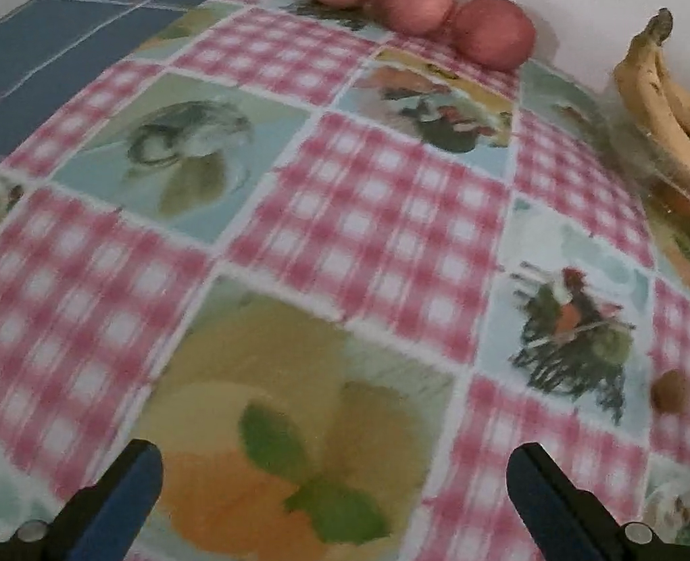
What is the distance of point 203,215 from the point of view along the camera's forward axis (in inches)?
7.60

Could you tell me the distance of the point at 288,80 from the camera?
0.848 feet

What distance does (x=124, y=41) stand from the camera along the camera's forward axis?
0.269 m

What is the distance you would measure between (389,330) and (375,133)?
0.423 ft

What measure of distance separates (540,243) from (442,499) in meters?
0.155

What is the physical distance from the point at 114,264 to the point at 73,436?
8.0 cm

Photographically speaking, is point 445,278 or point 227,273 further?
point 445,278

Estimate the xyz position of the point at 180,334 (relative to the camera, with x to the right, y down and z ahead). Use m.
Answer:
(-0.068, 0.022, 0.161)

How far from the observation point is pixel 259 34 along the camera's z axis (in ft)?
0.946

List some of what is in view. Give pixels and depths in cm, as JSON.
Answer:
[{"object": "small brown kiwi", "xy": [670, 392], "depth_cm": 18.2}, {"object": "patterned tablecloth", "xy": [358, 225], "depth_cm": 20.7}]

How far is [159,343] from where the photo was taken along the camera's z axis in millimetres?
157

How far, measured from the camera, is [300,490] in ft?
0.458

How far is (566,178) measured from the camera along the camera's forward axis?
0.264 meters

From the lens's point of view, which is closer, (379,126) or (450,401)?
(450,401)

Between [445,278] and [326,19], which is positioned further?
[326,19]

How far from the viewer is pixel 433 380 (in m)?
0.173

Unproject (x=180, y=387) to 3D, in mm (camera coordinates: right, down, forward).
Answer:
(-65, 41, 150)

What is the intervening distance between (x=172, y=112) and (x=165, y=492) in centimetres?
21.2
